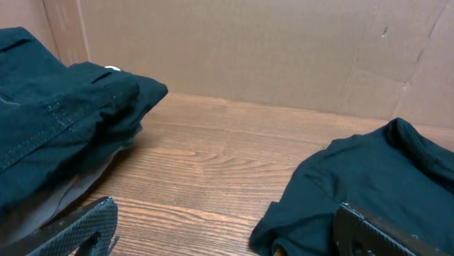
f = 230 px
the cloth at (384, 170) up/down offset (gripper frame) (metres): down 0.174
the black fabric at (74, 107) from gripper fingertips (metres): 0.197
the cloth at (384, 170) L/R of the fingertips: right
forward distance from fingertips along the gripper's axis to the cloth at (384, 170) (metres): 0.265
